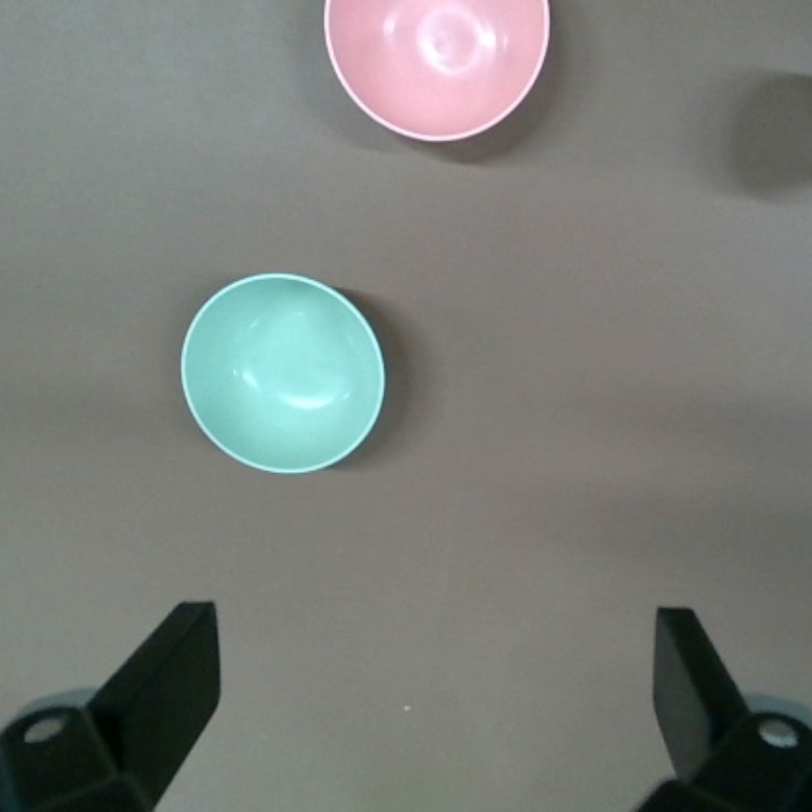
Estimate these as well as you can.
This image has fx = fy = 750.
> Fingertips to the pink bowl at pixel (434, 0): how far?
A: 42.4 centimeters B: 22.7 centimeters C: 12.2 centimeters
A
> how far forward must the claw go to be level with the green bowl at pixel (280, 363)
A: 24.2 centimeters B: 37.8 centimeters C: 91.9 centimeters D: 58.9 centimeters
B
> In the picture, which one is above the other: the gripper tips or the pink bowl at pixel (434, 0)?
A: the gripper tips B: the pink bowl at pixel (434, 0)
B
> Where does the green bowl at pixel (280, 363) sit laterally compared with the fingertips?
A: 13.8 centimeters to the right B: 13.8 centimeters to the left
B
